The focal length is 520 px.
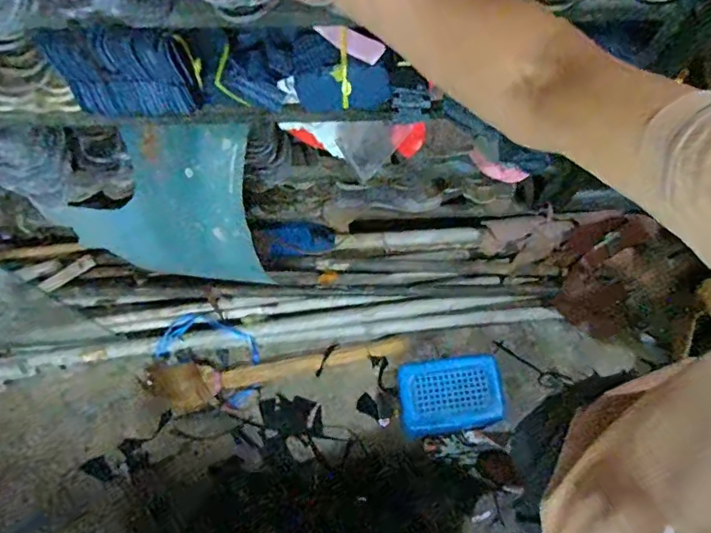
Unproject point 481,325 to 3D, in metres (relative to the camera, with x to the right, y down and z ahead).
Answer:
(0.358, 0.168, 1.443)

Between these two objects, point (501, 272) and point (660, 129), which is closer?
point (660, 129)

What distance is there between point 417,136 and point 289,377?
29.56 inches

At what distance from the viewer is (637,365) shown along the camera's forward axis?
133.4 cm

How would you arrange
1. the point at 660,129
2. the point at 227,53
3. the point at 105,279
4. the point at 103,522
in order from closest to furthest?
the point at 660,129, the point at 227,53, the point at 103,522, the point at 105,279

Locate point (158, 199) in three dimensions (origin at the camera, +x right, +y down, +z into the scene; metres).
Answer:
(-0.402, -0.138, 1.112)

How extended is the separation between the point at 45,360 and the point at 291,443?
0.67 metres

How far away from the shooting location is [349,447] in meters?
1.39

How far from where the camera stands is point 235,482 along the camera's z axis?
4.554 feet

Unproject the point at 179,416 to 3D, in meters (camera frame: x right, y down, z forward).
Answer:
(-0.464, 0.399, 1.428)

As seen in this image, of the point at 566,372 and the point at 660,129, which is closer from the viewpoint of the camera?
the point at 660,129

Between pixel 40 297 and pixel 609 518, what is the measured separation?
4.776 ft

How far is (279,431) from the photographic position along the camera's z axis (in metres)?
1.42

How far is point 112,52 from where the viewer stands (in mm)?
751

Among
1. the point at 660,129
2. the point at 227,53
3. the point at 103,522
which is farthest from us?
the point at 103,522

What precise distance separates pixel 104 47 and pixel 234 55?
0.559 ft

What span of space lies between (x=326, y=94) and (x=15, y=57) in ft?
1.50

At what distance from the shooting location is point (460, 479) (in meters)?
1.30

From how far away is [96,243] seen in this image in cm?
132.9

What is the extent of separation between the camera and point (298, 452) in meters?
1.40

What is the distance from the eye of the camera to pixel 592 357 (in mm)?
1374

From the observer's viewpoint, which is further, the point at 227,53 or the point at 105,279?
the point at 105,279

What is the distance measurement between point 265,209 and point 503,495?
3.039 feet
